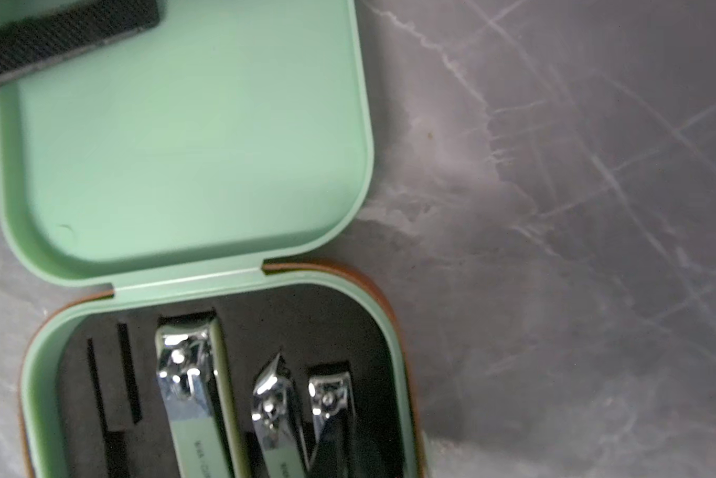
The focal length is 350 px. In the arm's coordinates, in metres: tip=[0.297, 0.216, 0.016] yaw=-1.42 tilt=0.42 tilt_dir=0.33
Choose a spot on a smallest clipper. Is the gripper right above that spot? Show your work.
Smallest clipper: pixel (328, 393)
Where the gripper would land: (332, 422)
Error right in the picture ≈ 0.000 m
Error up in the picture ≈ 0.013 m
Picture right, in the arm's axes = (cos(yaw), sin(yaw)) = (cos(-1.42), sin(-1.42)) = (0.150, -0.989)
Picture up, in the arm's axes = (-sin(yaw), cos(yaw)) = (0.989, 0.150)
Move = error right · picture right + error up · picture up = 0.000 · (0.150, -0.989) + 0.013 · (0.989, 0.150) = (0.013, 0.002) m
Goal = tip + move = (0.297, 0.216) + (0.013, 0.002) = (0.310, 0.218) m
Distance to move = √(0.013² + 0.002²) = 0.013 m
Lined up (within 0.02 m)? 0.013 < 0.02, so yes
